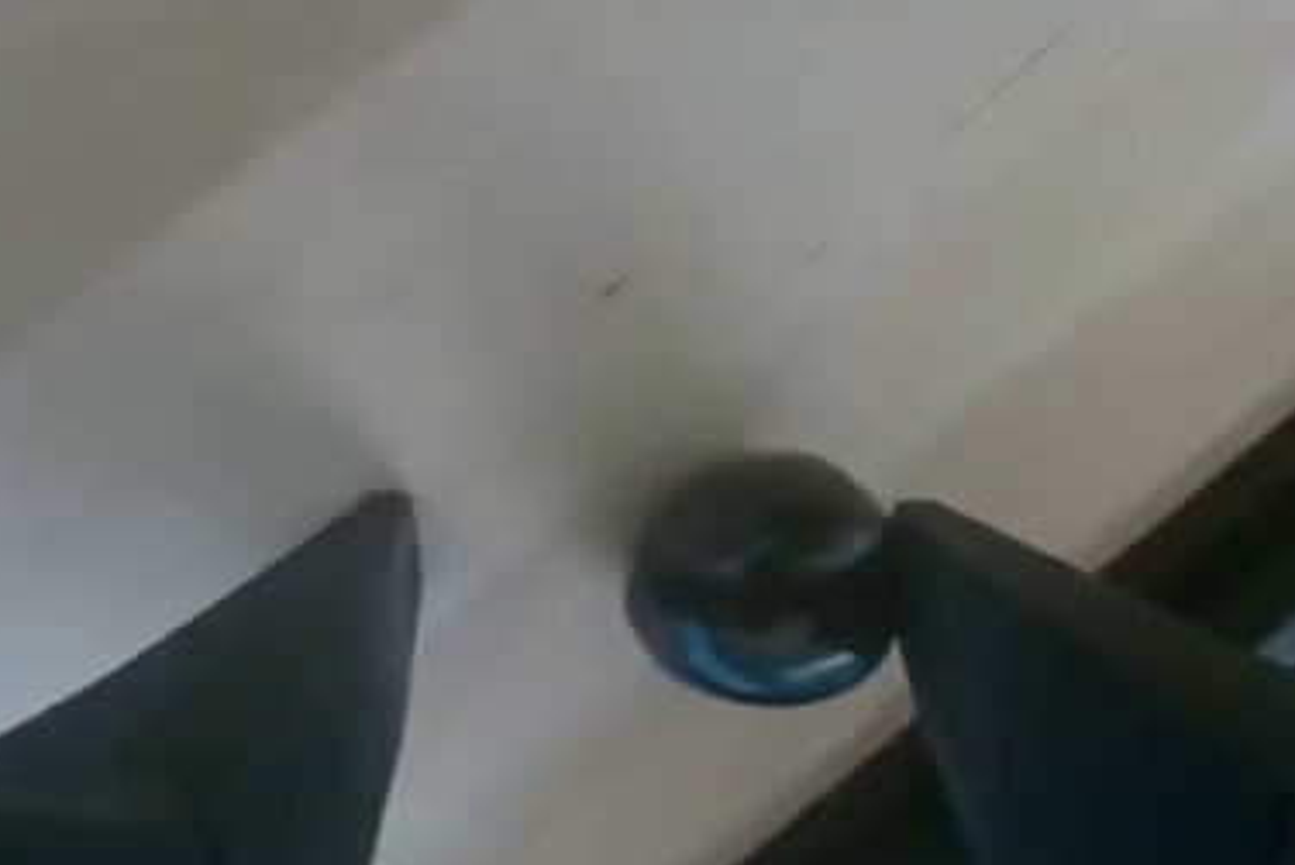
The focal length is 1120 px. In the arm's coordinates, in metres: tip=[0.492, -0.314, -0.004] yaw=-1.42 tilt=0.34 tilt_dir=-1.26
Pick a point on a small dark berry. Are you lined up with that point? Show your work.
Small dark berry: pixel (759, 577)
Going straight down, the gripper lands at: (626, 553)
Error right in the picture ≈ 0.003 m
Error up in the picture ≈ 0.006 m, after correcting for the viewing angle (in raw pixels, the point is below the landing spot)
Picture right, in the arm's axes = (cos(yaw), sin(yaw)) = (cos(-1.42), sin(-1.42)) = (0.150, -0.989)
Picture up, in the arm's axes = (-sin(yaw), cos(yaw)) = (0.989, 0.150)
Move = error right × picture right + error up × picture up = 0.003 × (0.150, -0.989) + 0.006 × (0.989, 0.150) = (0.006, -0.002) m
Goal = tip + move = (0.492, -0.314) + (0.006, -0.002) = (0.498, -0.316) m
Distance to move = √(0.006² + (-0.002)²) = 0.006 m
Lined up (within 0.02 m)? 0.006 < 0.02, so yes
